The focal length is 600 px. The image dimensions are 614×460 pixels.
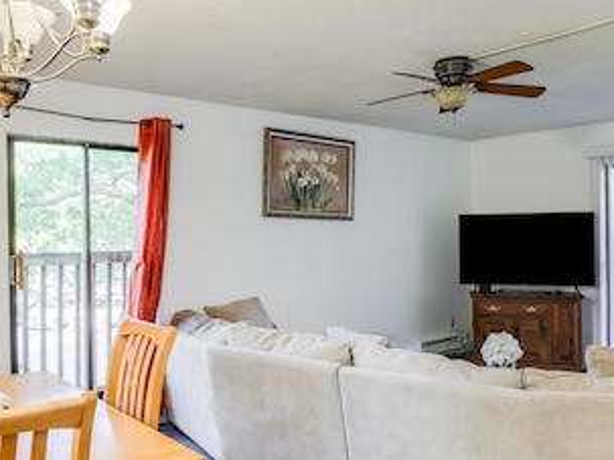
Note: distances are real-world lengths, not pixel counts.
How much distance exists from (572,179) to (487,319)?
1556 mm

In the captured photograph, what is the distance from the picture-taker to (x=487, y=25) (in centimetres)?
289

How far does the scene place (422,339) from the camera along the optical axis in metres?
6.09

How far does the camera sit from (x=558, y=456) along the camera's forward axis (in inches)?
89.4

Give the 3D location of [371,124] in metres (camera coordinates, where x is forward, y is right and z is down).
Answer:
(5.53, 0.57, -0.96)

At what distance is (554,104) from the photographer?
475cm

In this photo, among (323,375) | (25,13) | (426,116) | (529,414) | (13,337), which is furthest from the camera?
(426,116)

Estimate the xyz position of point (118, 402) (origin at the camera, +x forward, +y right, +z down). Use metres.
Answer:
(2.20, -0.72, 0.65)

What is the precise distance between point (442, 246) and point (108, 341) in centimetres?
371

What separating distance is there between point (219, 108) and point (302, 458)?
2662 millimetres

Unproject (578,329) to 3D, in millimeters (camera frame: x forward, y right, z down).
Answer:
(5324, 2297, 853)

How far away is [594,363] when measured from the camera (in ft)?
8.48

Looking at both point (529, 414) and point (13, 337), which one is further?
point (13, 337)

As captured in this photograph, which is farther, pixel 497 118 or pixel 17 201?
pixel 497 118

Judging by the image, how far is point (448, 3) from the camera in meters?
2.61

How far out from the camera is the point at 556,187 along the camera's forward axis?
5922mm

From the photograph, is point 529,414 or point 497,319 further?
point 497,319

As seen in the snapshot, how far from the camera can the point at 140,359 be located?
7.02 ft

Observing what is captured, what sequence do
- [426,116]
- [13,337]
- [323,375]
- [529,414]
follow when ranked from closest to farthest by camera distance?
[529,414]
[323,375]
[13,337]
[426,116]

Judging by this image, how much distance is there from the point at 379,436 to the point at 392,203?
3443mm

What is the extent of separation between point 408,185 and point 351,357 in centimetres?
339

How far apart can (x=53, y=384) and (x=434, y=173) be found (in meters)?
4.65

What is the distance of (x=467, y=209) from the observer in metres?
6.60
